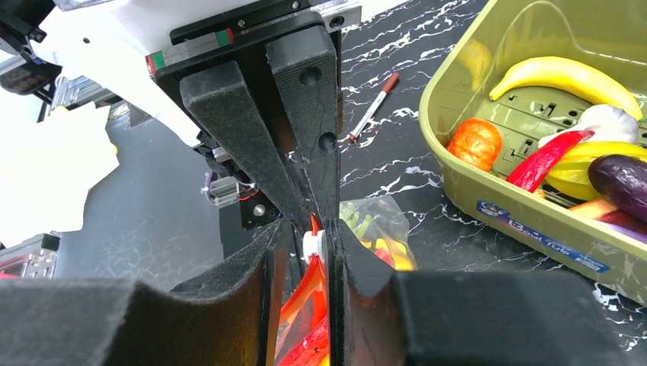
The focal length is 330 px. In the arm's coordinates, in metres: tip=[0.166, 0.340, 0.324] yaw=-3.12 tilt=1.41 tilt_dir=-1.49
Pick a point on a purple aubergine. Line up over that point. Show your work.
Purple aubergine: at (616, 171)
Going straight down, the gripper lands at: (311, 230)
Gap right in the image ≈ 0.228 m
Gap up in the image ≈ 0.097 m
Image right, in the arm's axes = (cos(yaw), sin(yaw)) = (cos(-3.12), sin(-3.12)) = (-1.000, -0.022)
Image up, in the arm's axes = (-sin(yaw), cos(yaw)) = (0.022, -1.000)
Move = gap right · image right + gap up · image up = 0.228 · (-1.000, -0.022) + 0.097 · (0.022, -1.000) = (-0.226, -0.102) m
Goal = tip + move = (0.166, 0.340) + (-0.226, -0.102) = (-0.060, 0.238) m
Length of the move = √((-0.226)² + (-0.102)²) = 0.248 m
Lined up before moving (within 0.02 m)? 0.248 ≥ 0.02, so no
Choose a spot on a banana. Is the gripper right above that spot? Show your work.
Banana: at (551, 72)
Going straight down, the gripper lands at: (311, 230)
Gap right in the image ≈ 0.241 m
Gap up in the image ≈ 0.270 m
Image right, in the arm's axes = (cos(yaw), sin(yaw)) = (cos(-3.12), sin(-3.12)) = (-1.000, -0.022)
Image up, in the arm's axes = (-sin(yaw), cos(yaw)) = (0.022, -1.000)
Move = gap right · image right + gap up · image up = 0.241 · (-1.000, -0.022) + 0.270 · (0.022, -1.000) = (-0.235, -0.275) m
Goal = tip + move = (0.166, 0.340) + (-0.235, -0.275) = (-0.069, 0.065) m
Length of the move = √((-0.235)² + (-0.275)²) = 0.362 m
Lined up (within 0.02 m)? 0.362 ≥ 0.02, so no
